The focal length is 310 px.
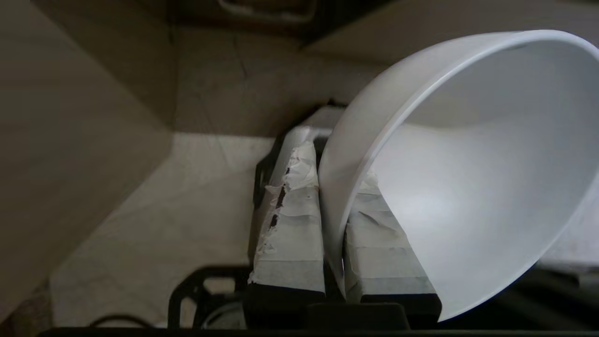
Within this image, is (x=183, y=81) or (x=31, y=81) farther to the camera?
(x=183, y=81)

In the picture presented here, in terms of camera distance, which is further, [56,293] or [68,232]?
[56,293]

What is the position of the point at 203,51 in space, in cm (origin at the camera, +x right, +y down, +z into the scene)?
(-34.2, -43.0, 107.6)

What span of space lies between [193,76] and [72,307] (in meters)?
1.10

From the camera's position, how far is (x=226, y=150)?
1184mm

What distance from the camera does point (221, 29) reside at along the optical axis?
97.6 cm

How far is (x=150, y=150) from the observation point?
0.85 metres

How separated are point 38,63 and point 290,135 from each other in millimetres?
658

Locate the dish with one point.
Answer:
(468,164)

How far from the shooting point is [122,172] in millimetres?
652

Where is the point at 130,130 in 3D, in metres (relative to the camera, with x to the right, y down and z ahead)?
(-0.375, -0.092, 0.670)

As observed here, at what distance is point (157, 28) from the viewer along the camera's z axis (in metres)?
0.79

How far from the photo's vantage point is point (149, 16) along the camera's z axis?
710 mm

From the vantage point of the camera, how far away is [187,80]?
1.09 metres

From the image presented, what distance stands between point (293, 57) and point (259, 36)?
0.470 ft

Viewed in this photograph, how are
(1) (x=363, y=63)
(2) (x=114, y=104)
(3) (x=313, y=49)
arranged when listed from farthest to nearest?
(1) (x=363, y=63)
(3) (x=313, y=49)
(2) (x=114, y=104)

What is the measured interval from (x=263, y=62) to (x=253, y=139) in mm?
288

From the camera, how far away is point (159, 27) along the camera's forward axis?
2.644 ft
